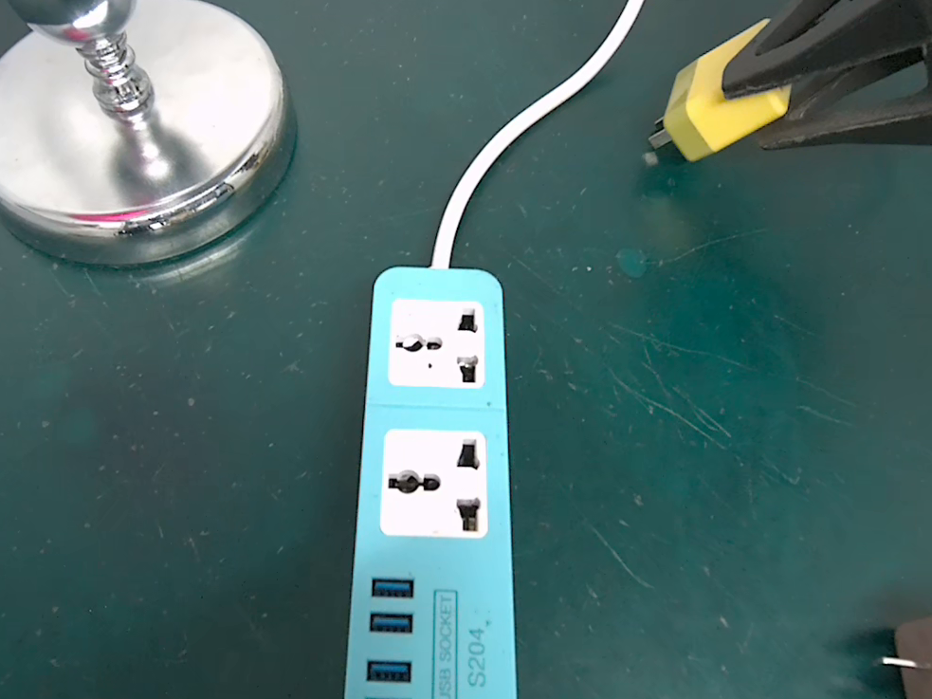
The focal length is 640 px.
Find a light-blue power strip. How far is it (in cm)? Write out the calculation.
Location: (432, 522)
Opposite edges: (357, 521), (510, 525)
Apparent size = sqrt((510 - 357)**2 + (525 - 521)**2) = 153 px
Physical size ~ 4.7 cm
Depth = focal length * physical size / apparent size = 640 * 4.7 / 153 = 19.7 cm
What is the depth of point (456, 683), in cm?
17.8
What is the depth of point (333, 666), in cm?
20.6
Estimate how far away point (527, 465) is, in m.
0.236
